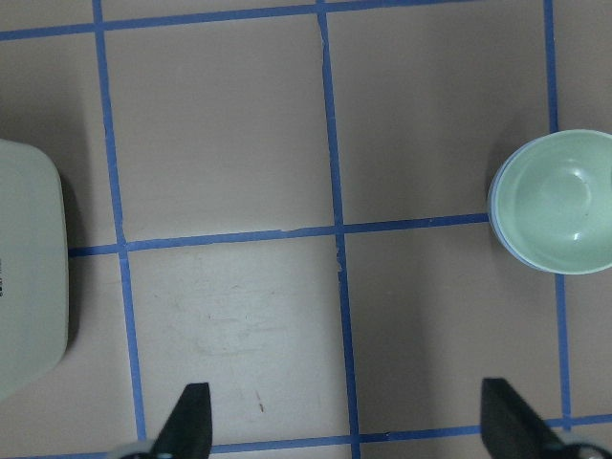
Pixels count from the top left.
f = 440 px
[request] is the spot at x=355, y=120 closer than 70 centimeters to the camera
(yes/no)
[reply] Yes
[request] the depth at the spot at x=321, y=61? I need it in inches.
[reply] 18.9 inches from the camera.
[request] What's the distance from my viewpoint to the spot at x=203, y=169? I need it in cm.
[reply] Around 48.6 centimeters.
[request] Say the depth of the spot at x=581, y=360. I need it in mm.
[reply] 499 millimeters or so.
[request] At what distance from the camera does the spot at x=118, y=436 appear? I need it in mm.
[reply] It's roughly 502 millimeters from the lens.
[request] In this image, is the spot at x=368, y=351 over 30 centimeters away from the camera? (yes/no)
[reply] Yes
